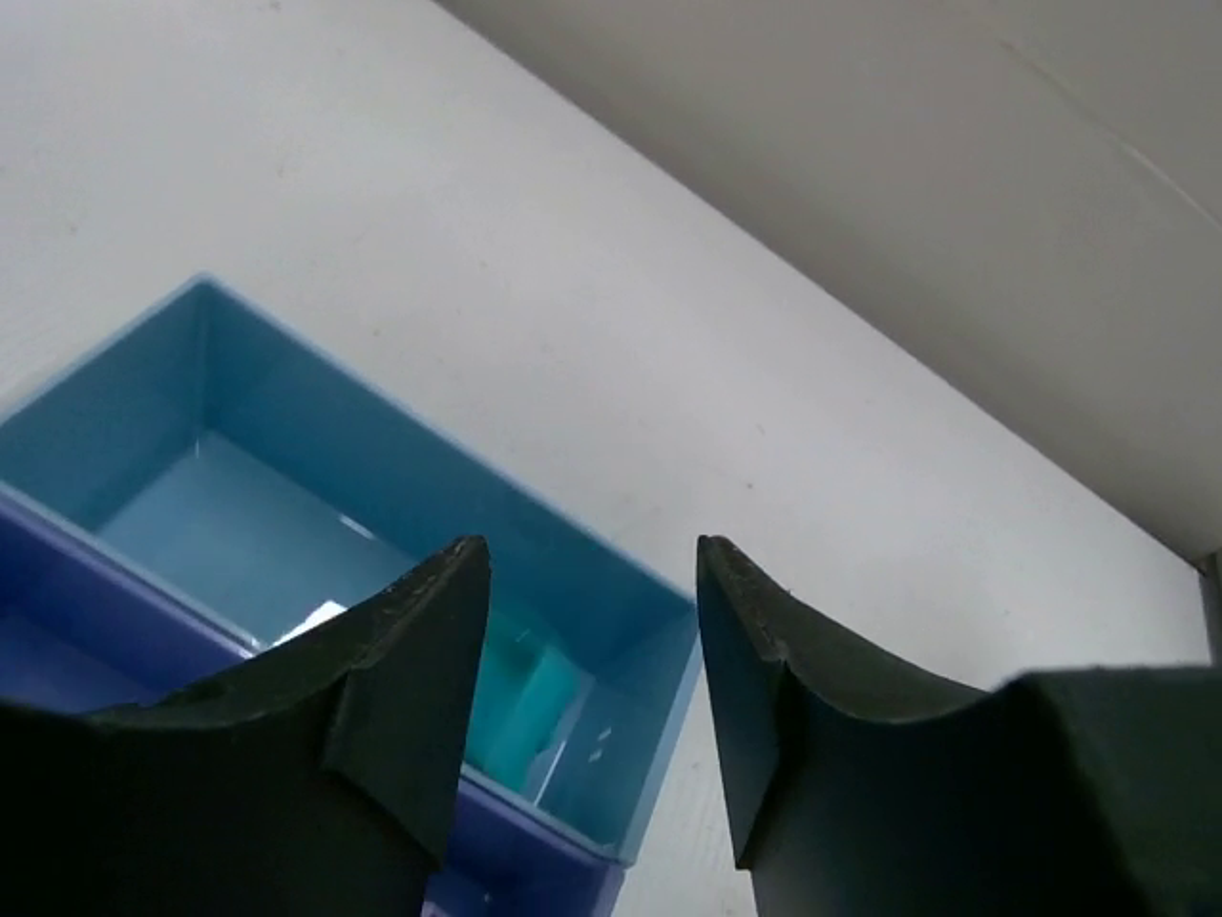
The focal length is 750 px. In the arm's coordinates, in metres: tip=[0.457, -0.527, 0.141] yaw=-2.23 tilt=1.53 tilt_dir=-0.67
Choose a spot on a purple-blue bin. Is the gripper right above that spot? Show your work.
Purple-blue bin: at (96, 639)
Where the gripper would land: (444, 719)
Gap right in the picture: about -0.095 m
Gap up in the picture: about 0.000 m
Picture right, in the arm's axes = (cos(yaw), sin(yaw)) = (cos(-2.23), sin(-2.23)) = (-0.612, -0.790)
Picture up, in the arm's axes = (-sin(yaw), cos(yaw)) = (0.790, -0.612)
Move = gap right * picture right + gap up * picture up = -0.095 * (-0.612, -0.790) + 0.000 * (0.790, -0.612) = (0.058, 0.075) m
Target = tip + move = (0.457, -0.527) + (0.058, 0.075) = (0.515, -0.452) m
Length of the move = sqrt(0.058^2 + 0.075^2) = 0.095 m
Lined up (within 0.02 m)? 0.095 >= 0.02, so no
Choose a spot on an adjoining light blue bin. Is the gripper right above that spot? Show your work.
Adjoining light blue bin: at (205, 447)
Where the gripper would land: (444, 719)
Gap right in the picture: about -0.091 m
Gap up in the picture: about 0.071 m
Picture right, in the arm's axes = (cos(yaw), sin(yaw)) = (cos(-2.23), sin(-2.23)) = (-0.612, -0.790)
Picture up, in the arm's axes = (-sin(yaw), cos(yaw)) = (0.790, -0.612)
Move = gap right * picture right + gap up * picture up = -0.091 * (-0.612, -0.790) + 0.071 * (0.790, -0.612) = (0.112, 0.028) m
Target = tip + move = (0.457, -0.527) + (0.112, 0.028) = (0.569, -0.499) m
Length of the move = sqrt(0.112^2 + 0.028^2) = 0.115 m
Lined up (within 0.02 m)? 0.115 >= 0.02, so no
